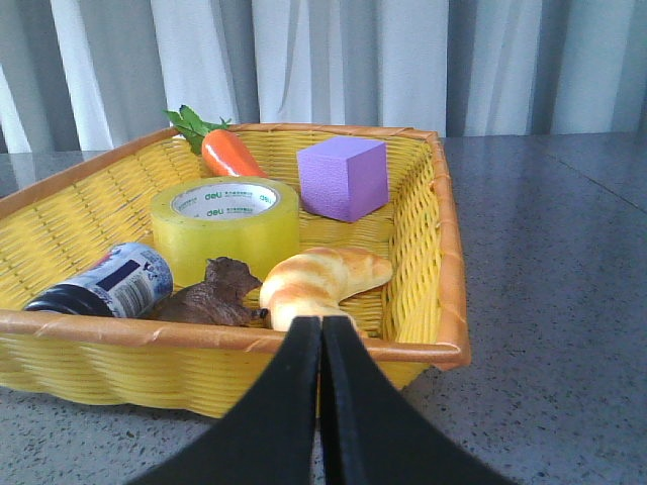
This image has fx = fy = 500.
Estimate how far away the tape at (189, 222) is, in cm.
35.5
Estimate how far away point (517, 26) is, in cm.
67.9
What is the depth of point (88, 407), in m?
0.264
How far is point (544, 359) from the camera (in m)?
0.288
